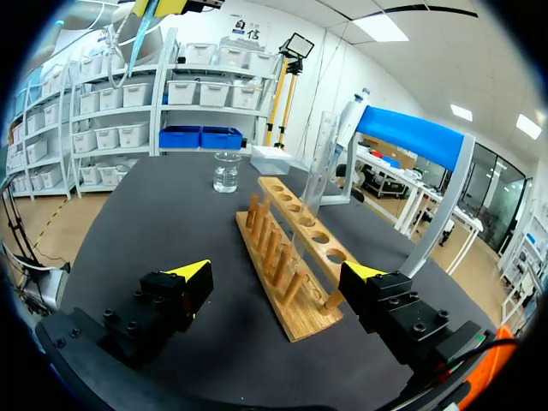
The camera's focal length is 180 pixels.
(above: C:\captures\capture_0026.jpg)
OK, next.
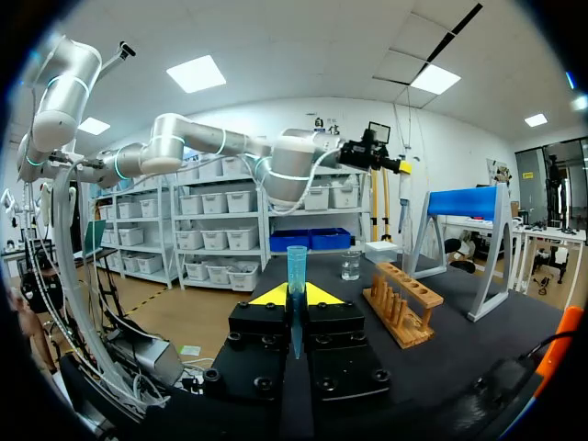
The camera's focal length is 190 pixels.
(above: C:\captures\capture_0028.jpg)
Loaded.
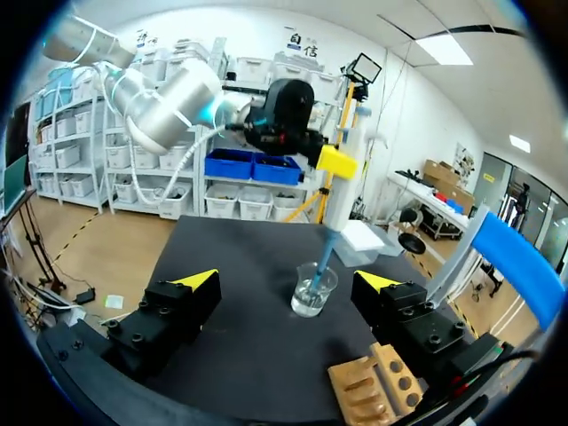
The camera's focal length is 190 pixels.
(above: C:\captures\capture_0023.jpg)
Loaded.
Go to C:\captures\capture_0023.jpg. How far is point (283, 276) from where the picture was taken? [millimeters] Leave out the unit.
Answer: 376
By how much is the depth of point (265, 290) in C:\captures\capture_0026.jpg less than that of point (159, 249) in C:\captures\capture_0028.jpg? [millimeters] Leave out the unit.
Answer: 1866
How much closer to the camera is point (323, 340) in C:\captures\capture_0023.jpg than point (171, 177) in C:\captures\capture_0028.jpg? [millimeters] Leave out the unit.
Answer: 1802
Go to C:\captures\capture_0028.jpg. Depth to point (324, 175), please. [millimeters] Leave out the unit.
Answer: 2213
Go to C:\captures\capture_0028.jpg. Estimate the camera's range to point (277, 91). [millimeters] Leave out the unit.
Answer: 2364
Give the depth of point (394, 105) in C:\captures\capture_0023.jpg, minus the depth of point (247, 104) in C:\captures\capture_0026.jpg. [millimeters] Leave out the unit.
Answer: 516
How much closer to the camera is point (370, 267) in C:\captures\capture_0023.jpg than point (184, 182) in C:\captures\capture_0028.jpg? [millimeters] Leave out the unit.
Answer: 1600
